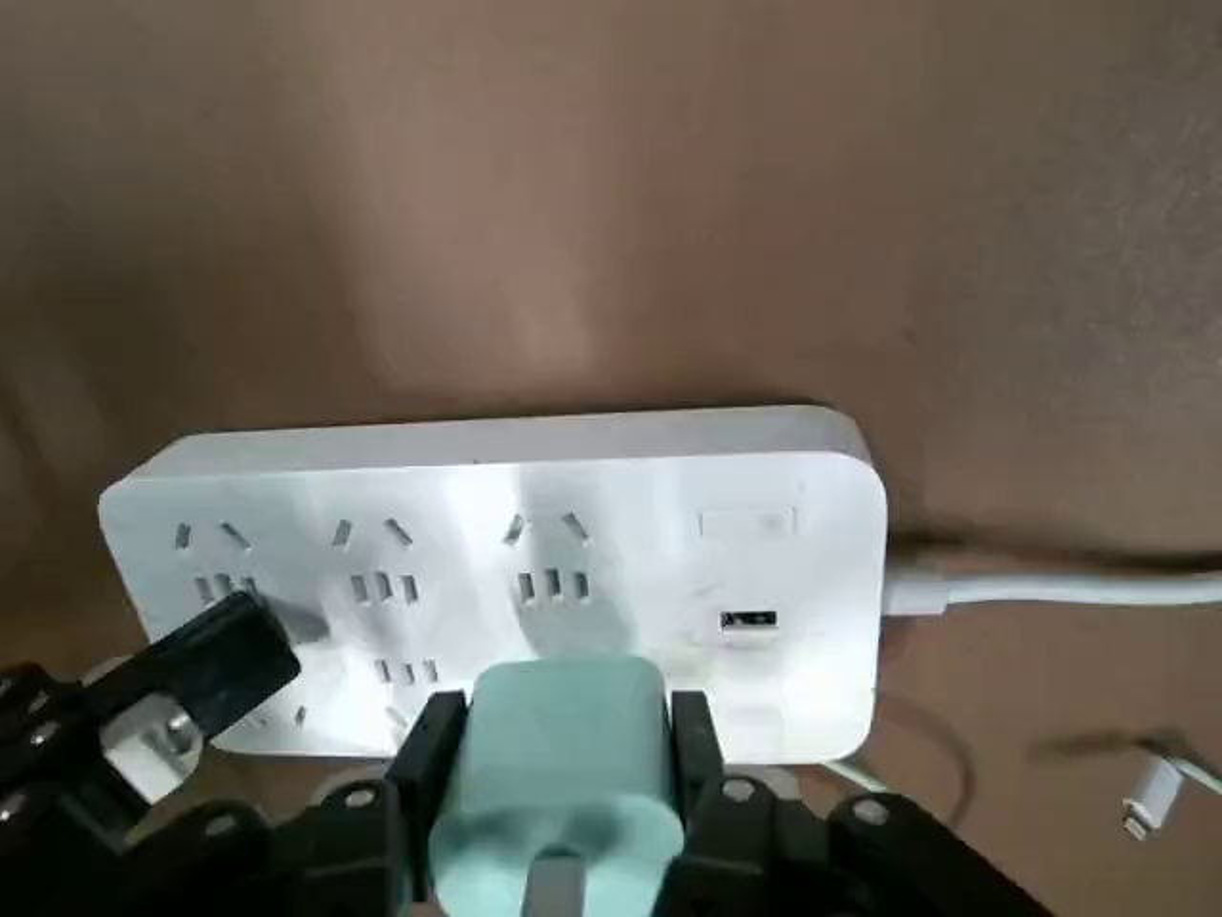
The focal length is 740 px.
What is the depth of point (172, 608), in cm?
18.3
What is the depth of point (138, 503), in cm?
17.1
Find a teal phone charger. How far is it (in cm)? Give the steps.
Pixel: (556, 747)
Edges: (449, 786), (671, 786)
Size in the image = 671 − 449 = 222 px
Physical size ≈ 3.7 cm
Distance from the camera = focal length × physical size ÷ size in the image = 740 × 3.7 ÷ 222 = 12.3 cm
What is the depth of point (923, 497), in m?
0.183
